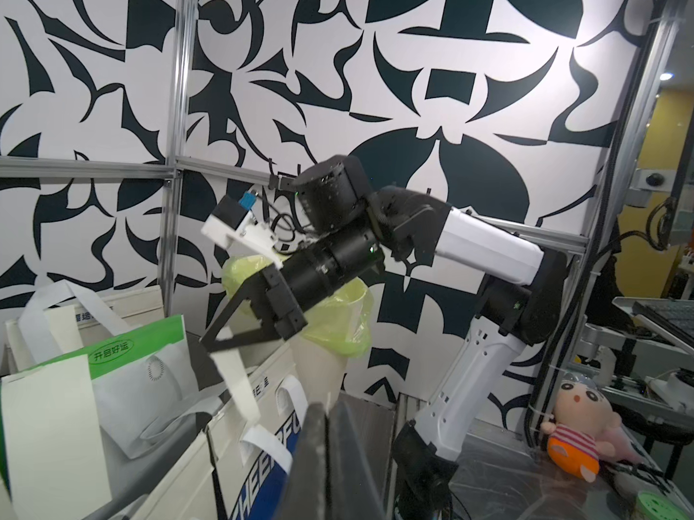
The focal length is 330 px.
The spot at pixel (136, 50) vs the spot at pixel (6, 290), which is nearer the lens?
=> The spot at pixel (6, 290).
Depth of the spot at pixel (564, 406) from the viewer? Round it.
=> 75 cm.
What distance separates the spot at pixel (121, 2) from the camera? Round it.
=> 62 cm.
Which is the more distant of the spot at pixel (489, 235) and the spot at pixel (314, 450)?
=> The spot at pixel (489, 235).
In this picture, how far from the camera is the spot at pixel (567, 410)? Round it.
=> 75 cm.
